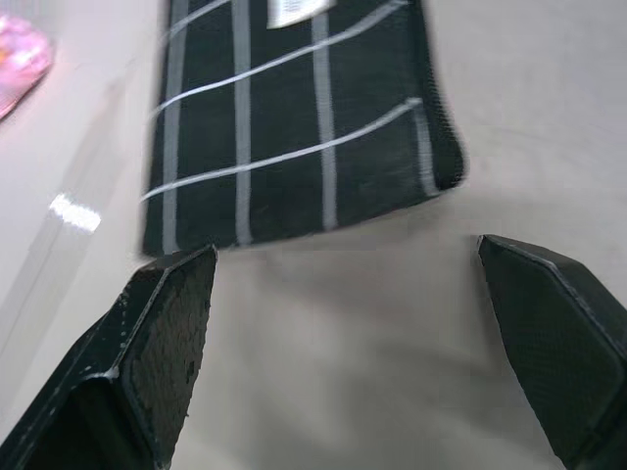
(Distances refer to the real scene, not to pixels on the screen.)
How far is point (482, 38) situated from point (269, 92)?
0.225 ft

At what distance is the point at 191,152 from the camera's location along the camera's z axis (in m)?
0.147

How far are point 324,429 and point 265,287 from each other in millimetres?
44

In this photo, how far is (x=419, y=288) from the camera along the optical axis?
3.99 inches

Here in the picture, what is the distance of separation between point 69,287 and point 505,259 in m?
0.189

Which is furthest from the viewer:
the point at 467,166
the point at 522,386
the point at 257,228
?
the point at 257,228

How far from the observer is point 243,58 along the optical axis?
14.4cm

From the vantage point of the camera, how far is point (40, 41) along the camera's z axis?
28.4cm

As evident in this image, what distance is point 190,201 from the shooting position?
0.141 metres

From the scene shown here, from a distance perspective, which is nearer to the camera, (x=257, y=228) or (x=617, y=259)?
(x=617, y=259)

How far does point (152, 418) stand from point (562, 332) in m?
0.070

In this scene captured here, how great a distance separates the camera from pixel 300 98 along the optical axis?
0.406 ft

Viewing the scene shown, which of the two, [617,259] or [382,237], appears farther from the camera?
[382,237]

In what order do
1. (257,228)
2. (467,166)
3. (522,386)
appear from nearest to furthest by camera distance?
(522,386), (467,166), (257,228)

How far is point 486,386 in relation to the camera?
87mm

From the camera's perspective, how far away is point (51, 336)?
17.9 cm

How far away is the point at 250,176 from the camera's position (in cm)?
12.8

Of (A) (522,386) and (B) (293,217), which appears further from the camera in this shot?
(B) (293,217)

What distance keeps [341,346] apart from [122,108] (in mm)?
179

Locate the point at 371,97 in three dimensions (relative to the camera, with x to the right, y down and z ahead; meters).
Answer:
(0.017, -0.040, 0.109)

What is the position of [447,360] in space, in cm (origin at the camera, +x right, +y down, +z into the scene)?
(3.3, 3.0, 9.3)

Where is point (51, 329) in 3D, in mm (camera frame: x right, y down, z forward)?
(-124, 44, 180)

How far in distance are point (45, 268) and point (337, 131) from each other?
0.178 metres
